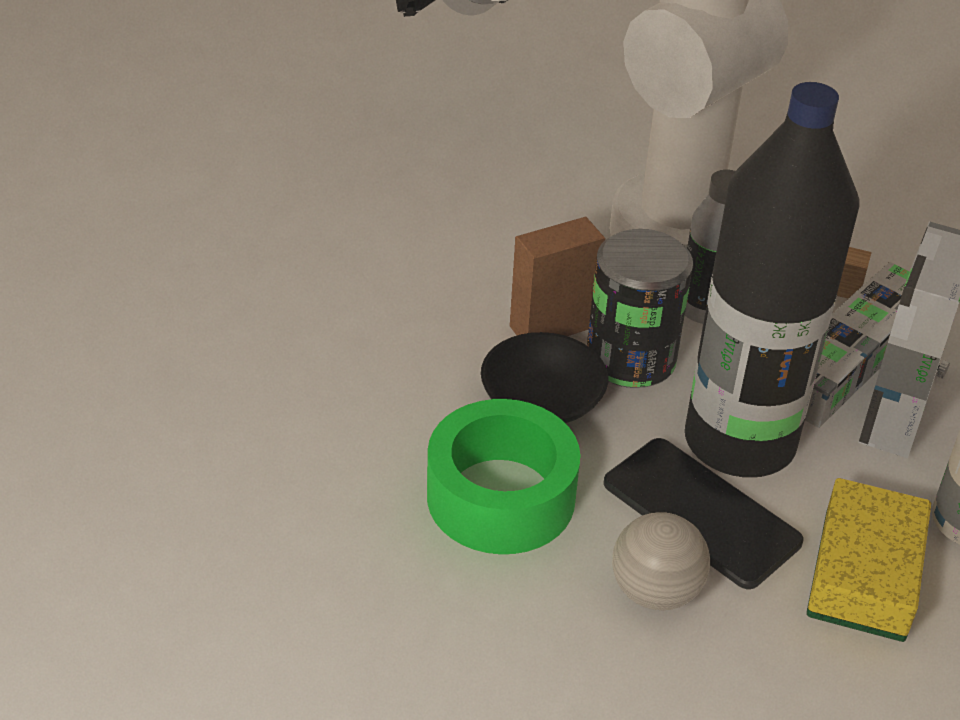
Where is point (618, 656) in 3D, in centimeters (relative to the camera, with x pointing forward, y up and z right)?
(101.2, -20.0, 9.3)

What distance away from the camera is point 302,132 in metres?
1.454

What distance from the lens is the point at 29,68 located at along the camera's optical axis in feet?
4.990

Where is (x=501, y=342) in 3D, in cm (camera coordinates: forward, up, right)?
(119.8, 1.4, 1.7)

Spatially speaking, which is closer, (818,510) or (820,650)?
(820,650)

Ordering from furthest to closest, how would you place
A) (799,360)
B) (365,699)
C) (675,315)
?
(675,315) → (799,360) → (365,699)

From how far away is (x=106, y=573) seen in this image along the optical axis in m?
1.048

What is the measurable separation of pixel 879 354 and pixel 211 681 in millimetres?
588

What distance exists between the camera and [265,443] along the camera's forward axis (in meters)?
1.146

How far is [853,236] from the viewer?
4.473ft

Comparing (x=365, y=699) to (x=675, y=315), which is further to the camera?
(x=675, y=315)

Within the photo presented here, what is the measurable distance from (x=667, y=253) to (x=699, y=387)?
112 mm

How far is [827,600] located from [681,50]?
0.440 metres

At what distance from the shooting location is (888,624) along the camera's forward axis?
1021 millimetres

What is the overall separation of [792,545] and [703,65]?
0.375 m

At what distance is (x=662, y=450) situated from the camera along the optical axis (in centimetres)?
114.4

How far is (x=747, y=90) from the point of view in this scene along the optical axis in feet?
5.046
